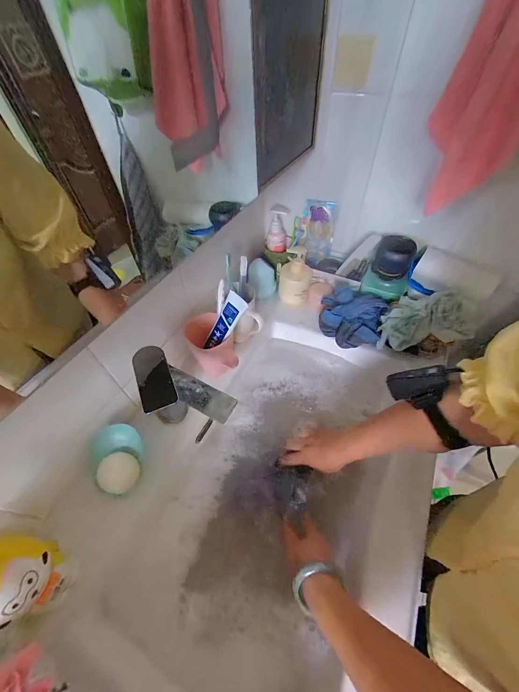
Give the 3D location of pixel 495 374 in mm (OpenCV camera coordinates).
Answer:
(231, 28, 271)

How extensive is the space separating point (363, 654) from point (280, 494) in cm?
23.8

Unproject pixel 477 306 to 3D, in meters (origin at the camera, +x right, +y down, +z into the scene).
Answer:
(0.451, -0.082, 0.574)

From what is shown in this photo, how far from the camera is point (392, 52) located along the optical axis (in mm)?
425

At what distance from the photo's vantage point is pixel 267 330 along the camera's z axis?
0.68 meters

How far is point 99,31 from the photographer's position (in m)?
0.51

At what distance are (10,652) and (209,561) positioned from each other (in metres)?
0.23

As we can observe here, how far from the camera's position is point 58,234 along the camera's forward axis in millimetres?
511

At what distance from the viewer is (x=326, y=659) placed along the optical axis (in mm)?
353

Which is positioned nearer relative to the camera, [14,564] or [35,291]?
[14,564]

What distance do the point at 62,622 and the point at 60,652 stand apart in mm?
28

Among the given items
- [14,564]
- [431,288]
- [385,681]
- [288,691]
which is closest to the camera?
[385,681]

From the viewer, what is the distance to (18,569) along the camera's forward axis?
0.977 feet

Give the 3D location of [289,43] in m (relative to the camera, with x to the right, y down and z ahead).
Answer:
(0.032, -0.319, 0.291)

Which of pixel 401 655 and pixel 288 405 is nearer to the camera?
pixel 401 655

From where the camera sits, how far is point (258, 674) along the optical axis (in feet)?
1.14

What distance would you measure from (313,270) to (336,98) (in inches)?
12.61

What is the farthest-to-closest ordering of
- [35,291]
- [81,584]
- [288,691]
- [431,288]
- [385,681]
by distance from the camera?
[431,288], [35,291], [81,584], [288,691], [385,681]

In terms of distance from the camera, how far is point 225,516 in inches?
18.43

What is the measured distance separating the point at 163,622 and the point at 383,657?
0.28 metres

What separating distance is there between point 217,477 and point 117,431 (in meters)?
0.19

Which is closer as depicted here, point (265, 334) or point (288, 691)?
point (288, 691)

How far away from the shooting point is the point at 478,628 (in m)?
0.24
